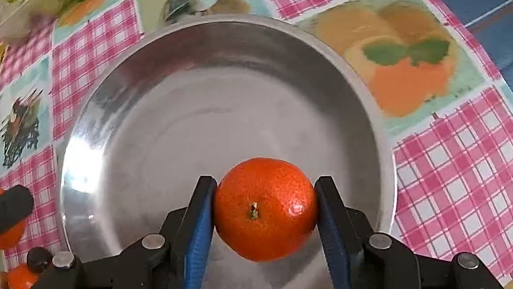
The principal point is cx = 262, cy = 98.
### Please provide the camera-relative position of the tangerine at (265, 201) as an (x, y, z) triple in meters, using the convention x right, y down, z forward.
(0.001, 0.032, 0.100)

